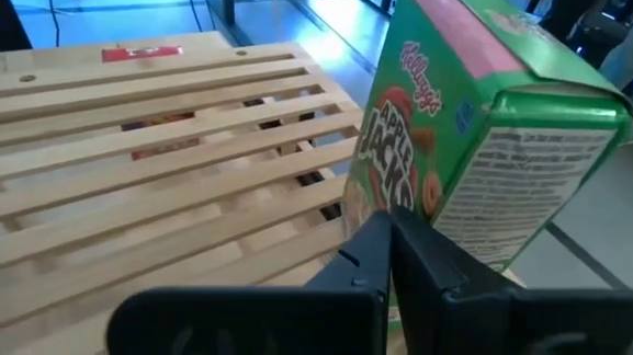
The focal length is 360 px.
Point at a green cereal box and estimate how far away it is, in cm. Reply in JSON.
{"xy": [498, 119], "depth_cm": 7.8}
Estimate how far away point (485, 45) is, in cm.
8.8
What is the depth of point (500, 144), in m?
0.083
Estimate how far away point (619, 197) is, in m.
1.932
